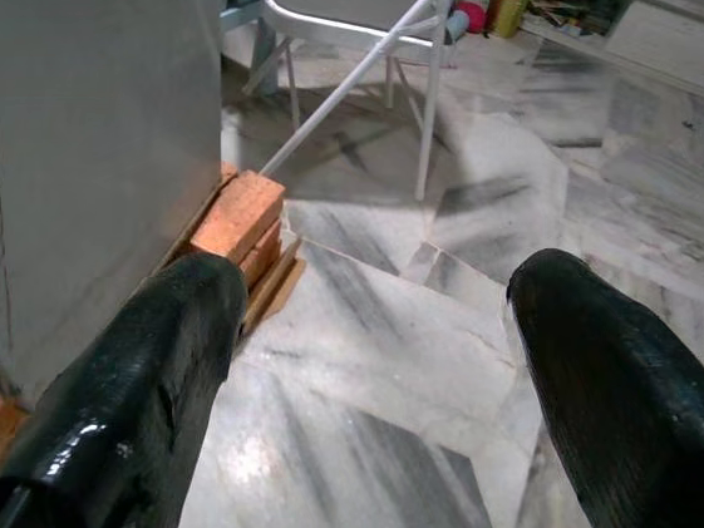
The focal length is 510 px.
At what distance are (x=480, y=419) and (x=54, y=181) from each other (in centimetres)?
78.0

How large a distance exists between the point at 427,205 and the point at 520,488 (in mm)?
663

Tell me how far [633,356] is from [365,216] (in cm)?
112.9

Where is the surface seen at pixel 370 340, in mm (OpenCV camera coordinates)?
(34, 147, 979)

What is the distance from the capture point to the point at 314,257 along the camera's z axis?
107.8cm

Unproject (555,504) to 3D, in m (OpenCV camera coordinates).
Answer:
(0.339, 0.402, 0.864)

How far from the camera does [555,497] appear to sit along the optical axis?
34.34 inches

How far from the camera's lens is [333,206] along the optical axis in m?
1.188

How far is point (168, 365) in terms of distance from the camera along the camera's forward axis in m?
0.067

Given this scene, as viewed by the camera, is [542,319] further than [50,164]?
No

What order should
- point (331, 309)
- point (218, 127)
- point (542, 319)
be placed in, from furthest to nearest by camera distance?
point (331, 309) > point (218, 127) > point (542, 319)

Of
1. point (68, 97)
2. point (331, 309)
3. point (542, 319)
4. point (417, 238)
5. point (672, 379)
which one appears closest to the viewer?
point (672, 379)

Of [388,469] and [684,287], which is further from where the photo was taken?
[684,287]

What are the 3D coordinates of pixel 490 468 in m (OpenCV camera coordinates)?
(0.234, 0.348, 0.878)

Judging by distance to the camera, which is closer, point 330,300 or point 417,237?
point 330,300

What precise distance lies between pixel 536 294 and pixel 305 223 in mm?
1055

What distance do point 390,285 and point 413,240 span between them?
5.97 inches

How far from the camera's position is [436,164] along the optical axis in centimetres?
137.5

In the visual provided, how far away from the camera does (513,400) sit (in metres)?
0.966

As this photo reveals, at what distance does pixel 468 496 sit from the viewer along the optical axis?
844mm

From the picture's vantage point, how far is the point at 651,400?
6.3cm

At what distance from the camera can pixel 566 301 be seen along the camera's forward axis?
83 mm

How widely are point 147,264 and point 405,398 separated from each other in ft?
1.667
